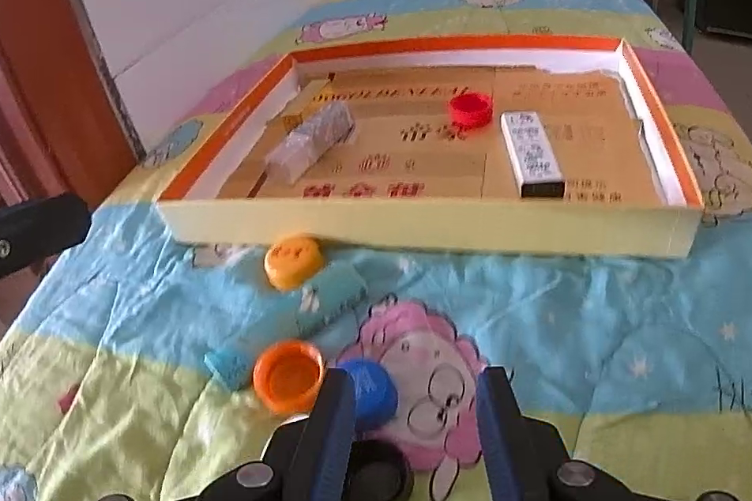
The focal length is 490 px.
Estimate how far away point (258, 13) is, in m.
0.566
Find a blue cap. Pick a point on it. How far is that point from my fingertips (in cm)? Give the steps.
Where the fingertips would meet: pixel (422, 390), depth ≈ 12.9 cm
Blue cap: pixel (368, 390), depth ≈ 18.0 cm
Ahead = object depth - fingertip depth = 18.0 - 12.9 = 5.1 cm
Right of the fingertips ≈ -2.0 cm
Down from the fingertips ≈ 1.5 cm
Distance = √(ahead² + right² + down²) = √(5.1² + (-2.0)² + 1.5²) = 5.7 cm
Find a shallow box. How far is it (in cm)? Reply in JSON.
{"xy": [424, 229], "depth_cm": 23.6}
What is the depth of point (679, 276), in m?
0.212
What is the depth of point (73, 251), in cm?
29.8
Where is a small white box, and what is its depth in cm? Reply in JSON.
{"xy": [531, 155], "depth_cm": 27.2}
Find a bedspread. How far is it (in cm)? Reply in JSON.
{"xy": [661, 337], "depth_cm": 19.1}
